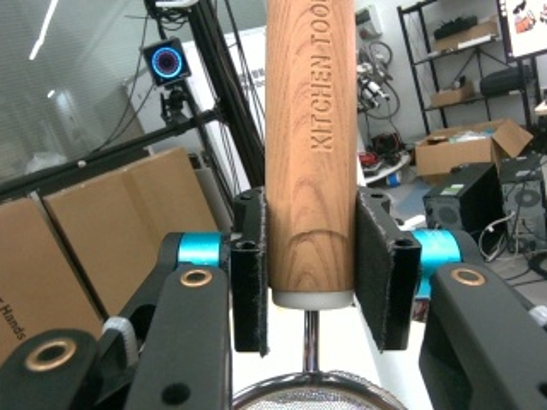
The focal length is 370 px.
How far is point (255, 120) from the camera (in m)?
1.588
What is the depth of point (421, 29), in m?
3.045
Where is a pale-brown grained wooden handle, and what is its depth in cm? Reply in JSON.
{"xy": [311, 38], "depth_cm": 9.6}
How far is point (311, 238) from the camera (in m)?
0.095
